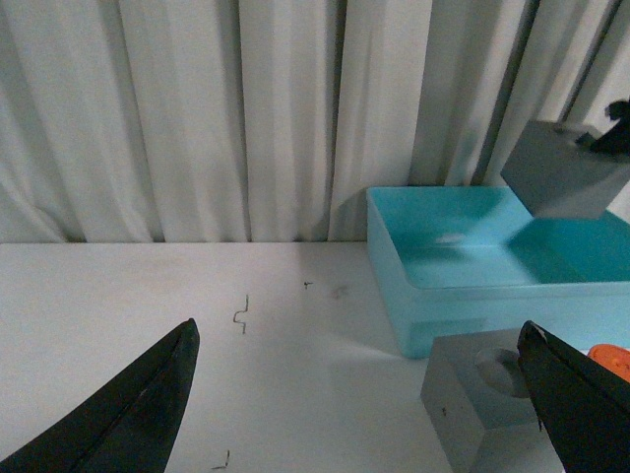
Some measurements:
Question: Estimate depth: point <349, 63>.
a: 467 mm
b: 873 mm
Answer: a

Question: Tell me how far into the scene the round-recess cube at <482, 395> sits, measured from the camera.
a: 293 mm
b: 142 mm
Answer: a

Question: Checking: how far is point <306, 116> from my camera right now?
a: 277 mm
b: 514 mm
c: 951 mm
Answer: b

Question: What's the depth of point <414, 299> in this frame?
a: 1017 mm
b: 372 mm
c: 616 mm
Answer: b

Question: depth from camera for point <213, 339>
a: 61 mm
b: 456 mm
c: 234 mm
d: 120 mm
Answer: b

